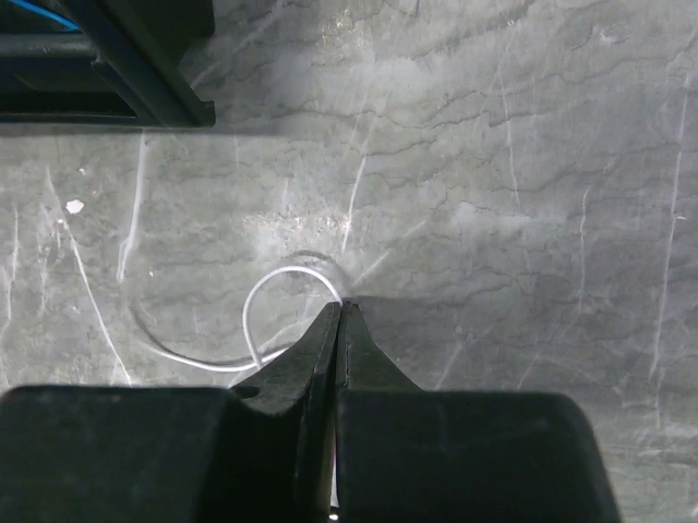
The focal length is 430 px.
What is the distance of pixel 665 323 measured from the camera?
0.128 m

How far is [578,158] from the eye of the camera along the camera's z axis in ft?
0.388

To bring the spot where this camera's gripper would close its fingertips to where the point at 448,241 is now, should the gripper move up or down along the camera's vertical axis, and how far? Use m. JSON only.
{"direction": "up", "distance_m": 0.024}

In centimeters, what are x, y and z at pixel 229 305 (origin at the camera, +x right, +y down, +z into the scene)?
(-4.8, 1.7, 16.1)

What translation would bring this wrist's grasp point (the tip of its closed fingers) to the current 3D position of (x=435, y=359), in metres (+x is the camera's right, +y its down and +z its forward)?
(0.033, 0.016, 0.000)

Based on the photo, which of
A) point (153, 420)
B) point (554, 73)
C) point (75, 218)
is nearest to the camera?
point (153, 420)

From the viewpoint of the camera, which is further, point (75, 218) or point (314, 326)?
point (75, 218)

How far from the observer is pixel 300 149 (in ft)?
0.442

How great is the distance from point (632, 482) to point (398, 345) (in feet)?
0.312

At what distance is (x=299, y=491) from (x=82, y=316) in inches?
6.23

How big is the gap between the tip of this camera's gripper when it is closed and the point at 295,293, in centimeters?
1.8

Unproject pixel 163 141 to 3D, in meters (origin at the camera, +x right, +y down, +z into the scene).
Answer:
(-0.066, -0.040, 0.144)

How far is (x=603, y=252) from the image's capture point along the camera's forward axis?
0.411 feet

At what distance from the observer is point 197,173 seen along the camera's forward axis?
0.146m

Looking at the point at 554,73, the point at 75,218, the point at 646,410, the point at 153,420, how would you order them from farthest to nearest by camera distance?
1. the point at 75,218
2. the point at 646,410
3. the point at 554,73
4. the point at 153,420

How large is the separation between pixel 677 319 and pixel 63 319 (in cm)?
23.0

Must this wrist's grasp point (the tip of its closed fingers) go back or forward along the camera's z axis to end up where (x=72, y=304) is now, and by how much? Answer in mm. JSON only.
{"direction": "forward", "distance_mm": 30}

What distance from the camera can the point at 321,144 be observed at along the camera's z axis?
133 mm

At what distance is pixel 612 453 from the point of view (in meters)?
0.147

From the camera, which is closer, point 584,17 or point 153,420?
point 153,420

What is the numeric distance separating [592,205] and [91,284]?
0.185 meters

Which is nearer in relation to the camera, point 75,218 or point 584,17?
point 584,17

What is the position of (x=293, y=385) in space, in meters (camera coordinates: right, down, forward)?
(-0.012, 0.023, 0.079)

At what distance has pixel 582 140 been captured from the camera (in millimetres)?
116

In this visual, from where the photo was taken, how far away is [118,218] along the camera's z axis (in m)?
0.159

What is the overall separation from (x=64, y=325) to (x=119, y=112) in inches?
4.77

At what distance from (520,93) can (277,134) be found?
0.237 feet
